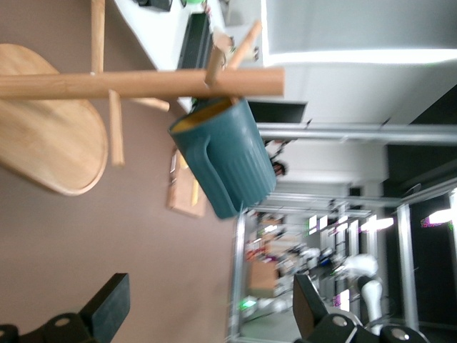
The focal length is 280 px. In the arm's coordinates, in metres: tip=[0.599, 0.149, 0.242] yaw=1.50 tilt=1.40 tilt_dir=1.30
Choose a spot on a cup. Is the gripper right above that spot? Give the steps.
Cup: pixel (218, 139)
Going straight down, the gripper lands: left of the picture
Gap right in the picture ≈ 0.070 m
Gap up in the picture ≈ 0.072 m
Picture right, in the arm's axes = (cos(yaw), sin(yaw)) = (cos(1.50), sin(1.50)) = (0.071, 0.997)
Picture up, in the arm's axes = (-sin(yaw), cos(yaw)) = (-0.997, 0.071)
Move = gap right · picture right + gap up · picture up = 0.070 · (0.071, 0.997) + 0.072 · (-0.997, 0.071) = (-0.067, 0.075) m
Target = tip + move = (0.599, 0.149) + (-0.067, 0.075) = (0.532, 0.224) m
Distance to move = √((-0.067)² + 0.075²) = 0.101 m
Lined up (within 0.02 m)? 0.101 ≥ 0.02, so no
